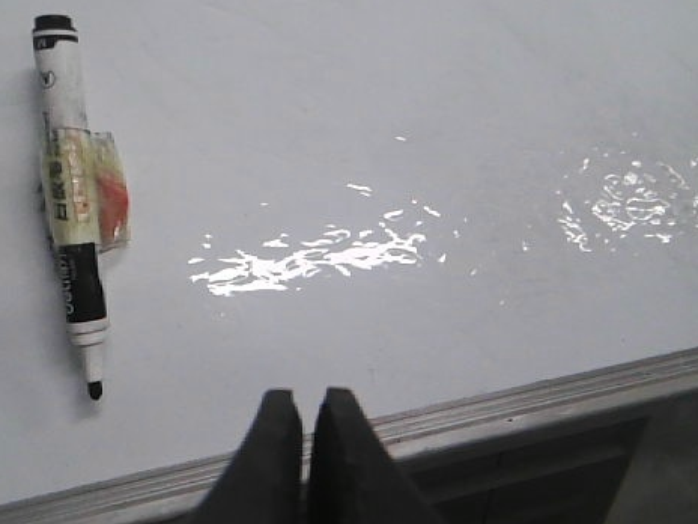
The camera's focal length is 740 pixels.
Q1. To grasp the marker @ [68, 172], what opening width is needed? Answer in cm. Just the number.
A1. 1.7

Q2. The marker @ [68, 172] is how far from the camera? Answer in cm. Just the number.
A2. 25.4

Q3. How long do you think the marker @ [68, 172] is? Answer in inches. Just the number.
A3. 5.3

